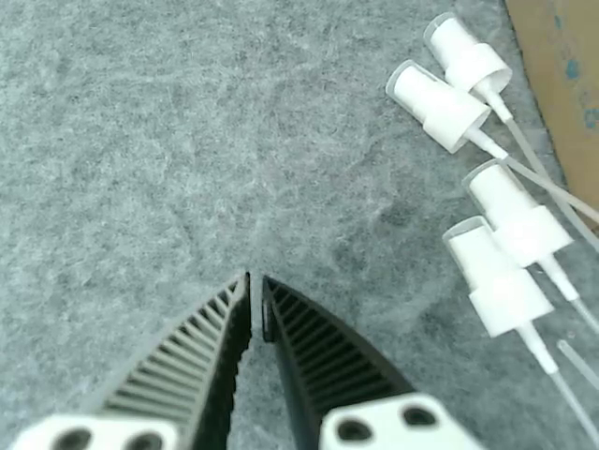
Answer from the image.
Would you say the surface at (x=95, y=38) or the spray tops located at (x=491, y=272) is farther from the camera?

The surface at (x=95, y=38).

Estimate depth: the surface at (x=48, y=284).

17.5 cm.

Estimate depth: the surface at (x=346, y=245).

17.4 cm.

Depth-wise, the surface at (x=23, y=291) or the surface at (x=46, y=107): which comes first?

The surface at (x=23, y=291).

dist the spray tops located at (x=491, y=272) to the surface at (x=95, y=38)?

21.7 cm.

Find out if the surface at (x=500, y=221) is farther than 7.6 cm from the camera
True or false?

True.

please estimate depth for the surface at (x=466, y=312)

16.2 cm.

